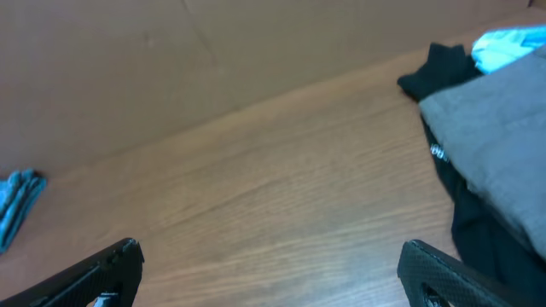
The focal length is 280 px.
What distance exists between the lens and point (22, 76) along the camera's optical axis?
55.7cm

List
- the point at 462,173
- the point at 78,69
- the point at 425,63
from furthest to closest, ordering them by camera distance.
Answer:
the point at 78,69
the point at 425,63
the point at 462,173

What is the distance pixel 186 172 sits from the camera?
57.4cm

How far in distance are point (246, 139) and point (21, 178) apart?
59.8 centimetres

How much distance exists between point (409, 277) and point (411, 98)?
0.488 meters

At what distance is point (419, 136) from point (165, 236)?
1.479 feet

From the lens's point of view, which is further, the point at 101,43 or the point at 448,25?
the point at 448,25

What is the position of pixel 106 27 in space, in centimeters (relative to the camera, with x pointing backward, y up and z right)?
(-51.4, 23.4, -30.8)

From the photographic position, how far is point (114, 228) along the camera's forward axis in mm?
526

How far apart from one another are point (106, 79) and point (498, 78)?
71.5 centimetres

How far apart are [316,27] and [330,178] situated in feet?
1.048

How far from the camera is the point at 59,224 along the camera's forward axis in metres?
0.594

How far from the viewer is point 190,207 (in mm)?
499

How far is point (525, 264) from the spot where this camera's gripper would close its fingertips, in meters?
0.311

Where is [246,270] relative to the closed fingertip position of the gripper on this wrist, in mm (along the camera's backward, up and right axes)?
(-285, -128, -33)

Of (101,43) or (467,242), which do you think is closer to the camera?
(467,242)

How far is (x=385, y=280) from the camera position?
12.41 inches

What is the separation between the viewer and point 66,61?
21.55 inches

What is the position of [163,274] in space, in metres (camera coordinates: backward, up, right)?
(-0.419, -0.186, -0.163)

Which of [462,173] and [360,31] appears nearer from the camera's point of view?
[462,173]

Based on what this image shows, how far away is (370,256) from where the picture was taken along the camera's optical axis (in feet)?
1.112

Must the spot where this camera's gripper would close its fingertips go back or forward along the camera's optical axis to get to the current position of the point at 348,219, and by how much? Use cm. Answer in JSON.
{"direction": "forward", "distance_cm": 28.8}

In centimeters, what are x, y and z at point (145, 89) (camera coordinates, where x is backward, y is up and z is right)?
(-60.8, 14.0, -27.6)

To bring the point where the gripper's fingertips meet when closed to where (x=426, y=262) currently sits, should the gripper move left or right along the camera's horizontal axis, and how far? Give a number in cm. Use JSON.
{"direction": "right", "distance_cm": 4.5}

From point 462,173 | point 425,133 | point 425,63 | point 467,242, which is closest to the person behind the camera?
point 467,242

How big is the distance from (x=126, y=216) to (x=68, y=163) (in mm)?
331

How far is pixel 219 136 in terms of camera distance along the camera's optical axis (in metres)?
0.627
